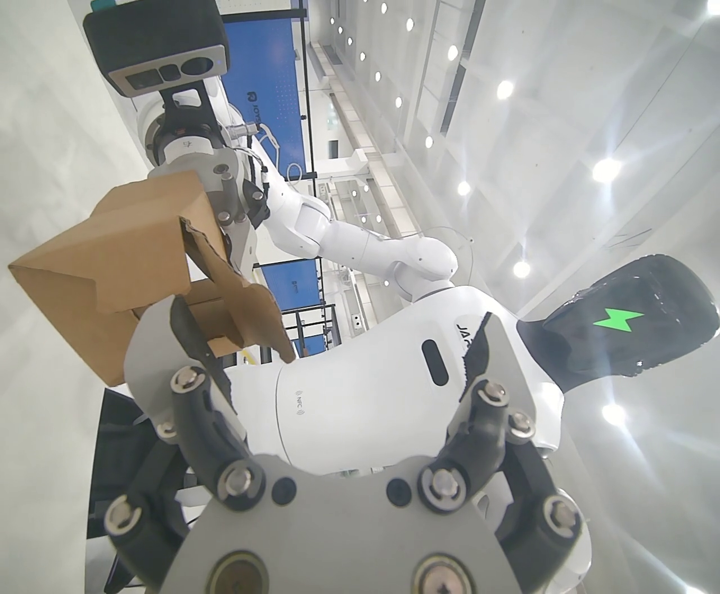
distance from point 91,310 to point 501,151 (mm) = 5448
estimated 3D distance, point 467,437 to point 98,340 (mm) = 170
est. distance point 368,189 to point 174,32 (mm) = 7170
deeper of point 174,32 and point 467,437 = point 174,32
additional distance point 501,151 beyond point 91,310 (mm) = 4084
